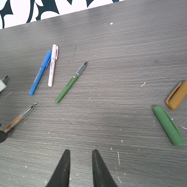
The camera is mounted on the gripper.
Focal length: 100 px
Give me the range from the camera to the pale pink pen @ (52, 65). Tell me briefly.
Looks like 0.292 meters.
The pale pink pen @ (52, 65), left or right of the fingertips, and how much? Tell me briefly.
0.087 meters left, roughly.
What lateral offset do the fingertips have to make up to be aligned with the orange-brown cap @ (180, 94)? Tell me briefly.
Should be 0.162 meters right.
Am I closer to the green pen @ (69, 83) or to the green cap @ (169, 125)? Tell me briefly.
The nearer one: the green cap.
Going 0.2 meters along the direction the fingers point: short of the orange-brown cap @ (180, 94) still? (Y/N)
N.
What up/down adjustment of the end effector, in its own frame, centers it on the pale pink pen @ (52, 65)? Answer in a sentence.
The pale pink pen @ (52, 65) is 0.024 meters up.
